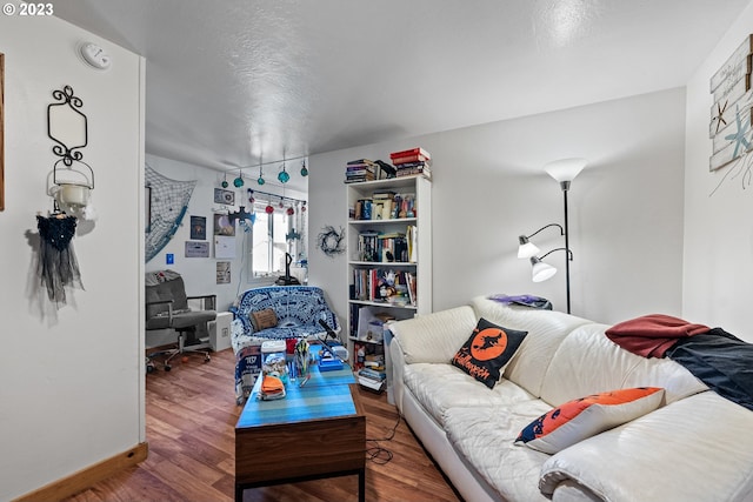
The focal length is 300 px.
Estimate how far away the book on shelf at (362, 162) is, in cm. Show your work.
Opposite edges: (347, 162), (375, 162)
Real size ≈ 26.8 cm
Apparent size = 375 − 347 = 28 px
Distance = focal length × real size ÷ apparent size = 300 × 26.8 ÷ 28 = 287.1 cm
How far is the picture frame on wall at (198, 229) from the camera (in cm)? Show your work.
Opposite edges: (198, 216), (198, 240)
Real size ≈ 31.8 cm
Apparent size = 240 − 216 = 24 px
Distance = focal length × real size ÷ apparent size = 300 × 31.8 ÷ 24 = 397.5 cm
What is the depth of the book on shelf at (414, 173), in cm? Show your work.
Opposite edges: (396, 171), (431, 173)
Real size ≈ 30.3 cm
Apparent size = √((431 − 396)² + (173 − 171)²) = 35 px
Distance = focal length × real size ÷ apparent size = 300 × 30.3 ÷ 35 = 259.7 cm
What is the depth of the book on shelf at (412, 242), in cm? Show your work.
Opposite edges: (411, 225), (412, 263)
Real size ≈ 32.5 cm
Apparent size = √((412 − 411)² + (263 − 225)²) = 38 px
Distance = focal length × real size ÷ apparent size = 300 × 32.5 ÷ 38 = 256.6 cm
